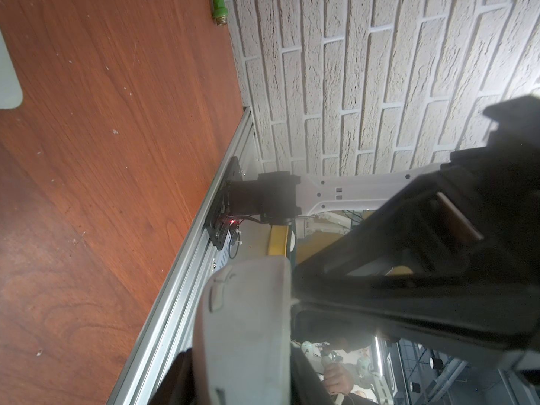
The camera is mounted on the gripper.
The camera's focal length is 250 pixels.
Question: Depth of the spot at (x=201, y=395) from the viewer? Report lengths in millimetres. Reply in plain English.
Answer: The camera sees the spot at (x=201, y=395) at a depth of 61 millimetres.

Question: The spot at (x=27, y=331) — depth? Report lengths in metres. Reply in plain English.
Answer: The distance between the lens and the spot at (x=27, y=331) is 0.137 metres.

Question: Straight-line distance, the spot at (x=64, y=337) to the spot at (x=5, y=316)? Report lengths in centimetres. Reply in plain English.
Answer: Between the spot at (x=64, y=337) and the spot at (x=5, y=316), the distance is 4.5 centimetres.

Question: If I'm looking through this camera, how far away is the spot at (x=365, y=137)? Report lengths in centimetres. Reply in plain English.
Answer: The spot at (x=365, y=137) appears at a camera distance of 69.5 centimetres.

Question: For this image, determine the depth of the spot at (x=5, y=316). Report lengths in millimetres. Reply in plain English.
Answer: The camera is separated from the spot at (x=5, y=316) by 127 millimetres.

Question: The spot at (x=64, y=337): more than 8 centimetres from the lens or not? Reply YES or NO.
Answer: YES

